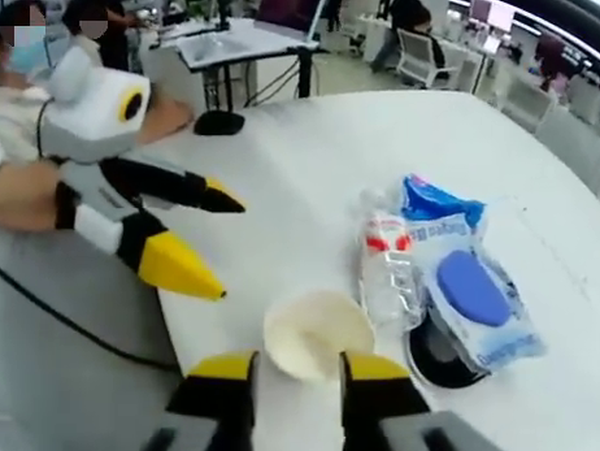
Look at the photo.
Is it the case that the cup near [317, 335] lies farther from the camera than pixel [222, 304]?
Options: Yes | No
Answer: No
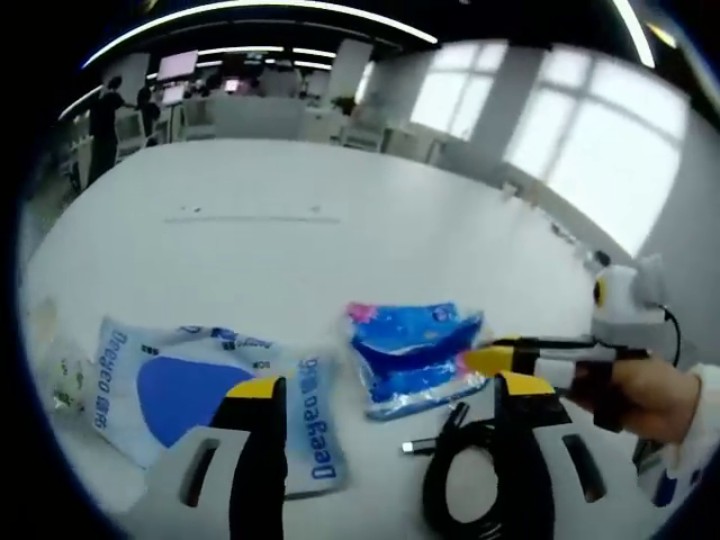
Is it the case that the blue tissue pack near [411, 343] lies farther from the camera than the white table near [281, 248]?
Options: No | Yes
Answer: No
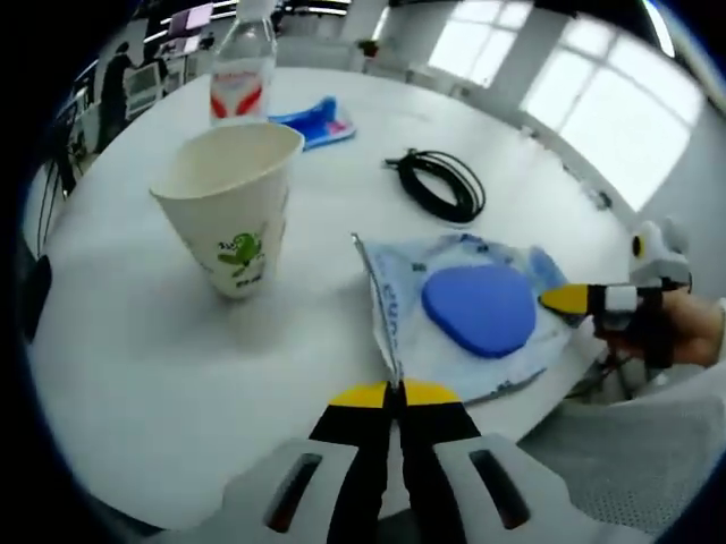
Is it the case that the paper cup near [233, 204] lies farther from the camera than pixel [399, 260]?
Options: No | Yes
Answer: No
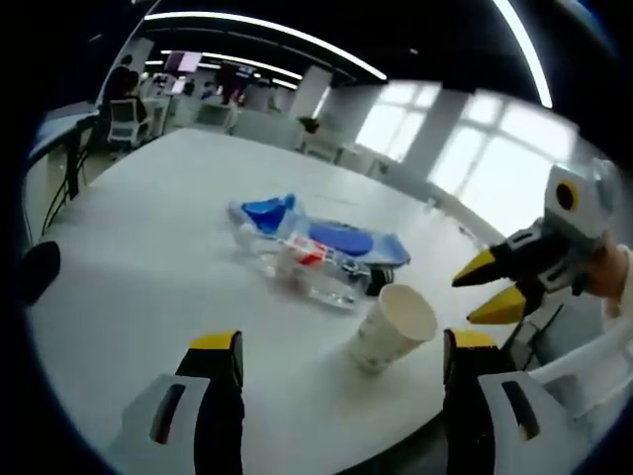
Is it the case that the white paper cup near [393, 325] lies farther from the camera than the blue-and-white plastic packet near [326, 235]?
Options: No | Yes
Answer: No
